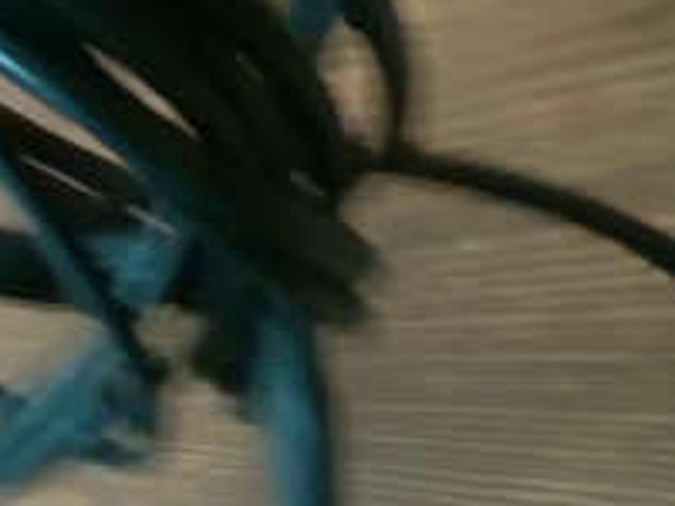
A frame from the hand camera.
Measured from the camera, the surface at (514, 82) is 10.8 inches away.
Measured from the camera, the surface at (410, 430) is 11.8 inches away.
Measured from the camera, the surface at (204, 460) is 15.6 inches away.
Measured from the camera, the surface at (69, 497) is 19.6 inches away.
